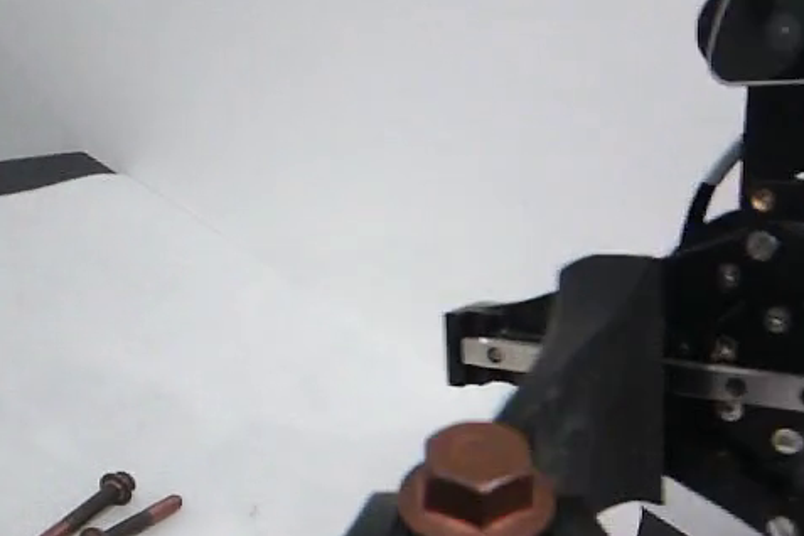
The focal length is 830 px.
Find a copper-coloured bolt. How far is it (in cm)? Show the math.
Location: (477, 498)
Edge pixels: (402, 488), (552, 488)
Size in pixels = 552 − 402 = 150 px
True size ≈ 1.9 cm
Distance from the camera = focal length × true size ÷ size in pixels = 830 × 1.9 ÷ 150 = 10.5 cm
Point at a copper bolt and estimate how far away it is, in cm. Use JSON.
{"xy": [118, 484], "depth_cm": 46.1}
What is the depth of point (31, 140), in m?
0.852
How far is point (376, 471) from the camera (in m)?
0.607
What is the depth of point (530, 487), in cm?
10.4
